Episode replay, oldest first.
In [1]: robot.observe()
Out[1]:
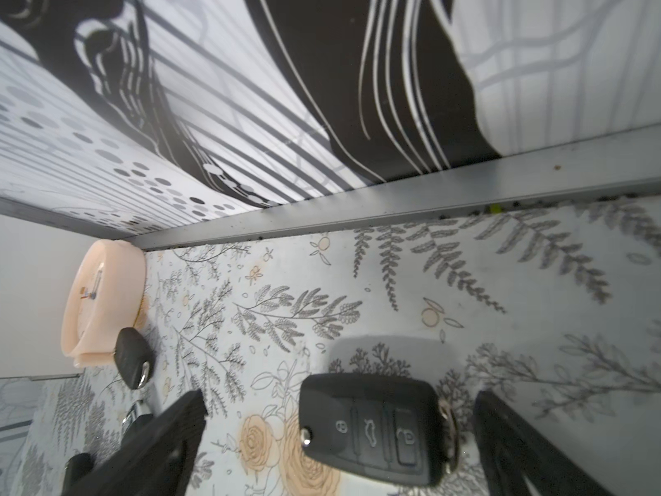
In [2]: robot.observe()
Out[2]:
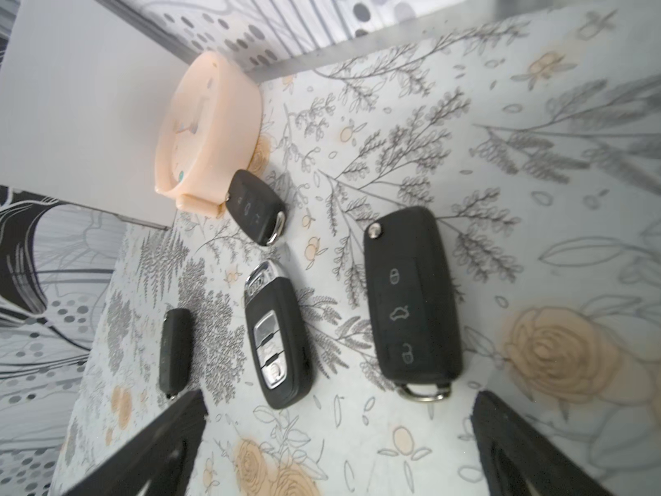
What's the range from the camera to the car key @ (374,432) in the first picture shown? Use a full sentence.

The car key @ (374,432) in the first picture shown lies at roughly 10.8 centimetres from the camera.

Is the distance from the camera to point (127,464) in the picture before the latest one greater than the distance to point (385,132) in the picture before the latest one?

no

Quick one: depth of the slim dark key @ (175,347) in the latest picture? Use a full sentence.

The slim dark key @ (175,347) in the latest picture lies at roughly 23.0 centimetres from the camera.

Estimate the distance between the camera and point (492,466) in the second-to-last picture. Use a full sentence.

Relative to the camera, point (492,466) in the second-to-last picture sits at a depth of 8.3 centimetres.

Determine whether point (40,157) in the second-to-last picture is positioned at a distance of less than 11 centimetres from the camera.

no

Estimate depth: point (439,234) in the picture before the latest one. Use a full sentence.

The distance from the camera to point (439,234) in the picture before the latest one comes out to 12.7 centimetres.

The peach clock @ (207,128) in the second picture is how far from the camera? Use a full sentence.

The peach clock @ (207,128) in the second picture appears at a camera distance of 21.4 centimetres.

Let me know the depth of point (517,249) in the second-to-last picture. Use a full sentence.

Looking through the camera, point (517,249) in the second-to-last picture is about 10.6 centimetres away.

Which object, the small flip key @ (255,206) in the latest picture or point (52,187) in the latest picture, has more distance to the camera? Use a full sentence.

Given the small flip key @ (255,206) in the latest picture and point (52,187) in the latest picture, the farther one from the lens is point (52,187) in the latest picture.

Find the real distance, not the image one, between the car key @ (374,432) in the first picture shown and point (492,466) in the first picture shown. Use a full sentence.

The real-world distance between the car key @ (374,432) in the first picture shown and point (492,466) in the first picture shown is approximately 4.1 centimetres.

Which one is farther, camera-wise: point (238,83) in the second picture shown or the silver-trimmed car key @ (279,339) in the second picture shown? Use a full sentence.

Given point (238,83) in the second picture shown and the silver-trimmed car key @ (279,339) in the second picture shown, the farther one from the lens is point (238,83) in the second picture shown.

